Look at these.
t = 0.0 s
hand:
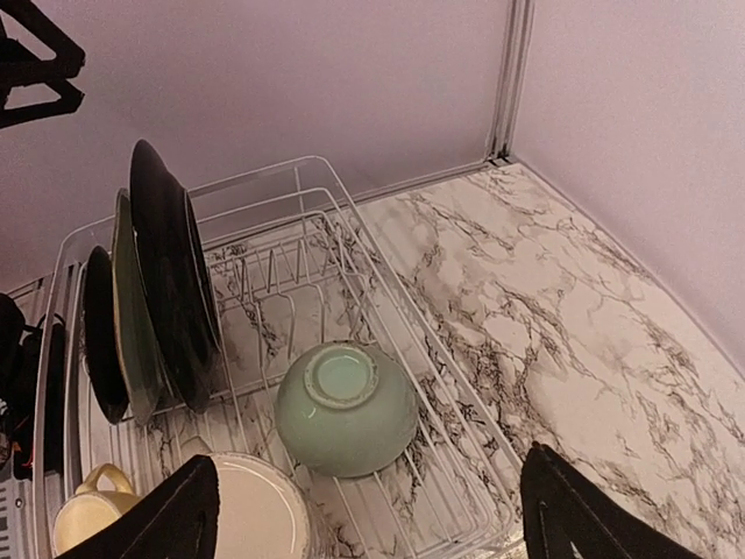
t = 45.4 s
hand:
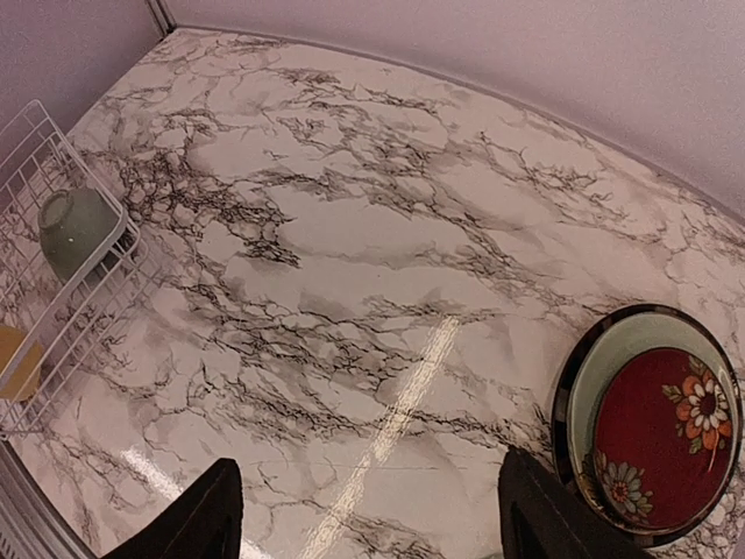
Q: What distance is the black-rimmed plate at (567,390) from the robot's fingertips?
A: 26.0 cm
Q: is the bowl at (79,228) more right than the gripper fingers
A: nope
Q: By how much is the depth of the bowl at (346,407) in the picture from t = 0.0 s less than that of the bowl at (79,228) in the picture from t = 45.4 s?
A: 10.2 cm
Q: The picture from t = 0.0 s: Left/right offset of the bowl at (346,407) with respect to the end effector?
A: 1.1 cm to the left
